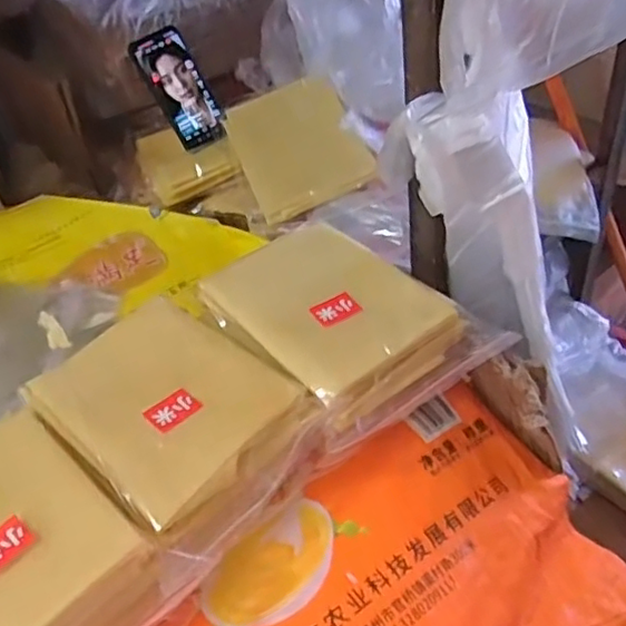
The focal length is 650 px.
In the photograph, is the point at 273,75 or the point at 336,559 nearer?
the point at 336,559

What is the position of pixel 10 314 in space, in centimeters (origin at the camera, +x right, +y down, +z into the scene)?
(-34.3, 0.3, 75.2)

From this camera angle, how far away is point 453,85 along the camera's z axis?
1.367 ft

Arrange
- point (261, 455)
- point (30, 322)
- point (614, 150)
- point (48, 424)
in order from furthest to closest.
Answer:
point (614, 150)
point (30, 322)
point (48, 424)
point (261, 455)

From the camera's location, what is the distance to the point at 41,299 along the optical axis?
0.773 metres

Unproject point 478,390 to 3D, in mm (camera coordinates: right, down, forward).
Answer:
(162, 76, 627)

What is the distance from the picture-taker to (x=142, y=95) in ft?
3.086

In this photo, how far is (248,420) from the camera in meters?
0.505

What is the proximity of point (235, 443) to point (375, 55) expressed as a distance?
0.537 metres

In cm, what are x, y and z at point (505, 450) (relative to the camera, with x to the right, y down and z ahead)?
(17.7, 12.7, 58.5)

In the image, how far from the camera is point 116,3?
1008 mm

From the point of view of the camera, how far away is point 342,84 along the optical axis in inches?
33.20

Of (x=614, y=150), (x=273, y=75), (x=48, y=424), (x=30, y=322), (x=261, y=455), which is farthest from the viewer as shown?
(x=273, y=75)

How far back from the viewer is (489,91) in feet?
1.280

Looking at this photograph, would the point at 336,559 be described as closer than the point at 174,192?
Yes

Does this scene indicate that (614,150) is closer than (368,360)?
No

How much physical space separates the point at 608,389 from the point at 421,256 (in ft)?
1.735

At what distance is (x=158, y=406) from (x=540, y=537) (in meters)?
0.344

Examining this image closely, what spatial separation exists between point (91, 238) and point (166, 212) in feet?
0.328

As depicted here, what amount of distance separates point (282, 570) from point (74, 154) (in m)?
0.774

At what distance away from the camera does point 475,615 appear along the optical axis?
47.5cm

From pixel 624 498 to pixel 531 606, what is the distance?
0.500 metres

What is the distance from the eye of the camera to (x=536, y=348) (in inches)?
22.91
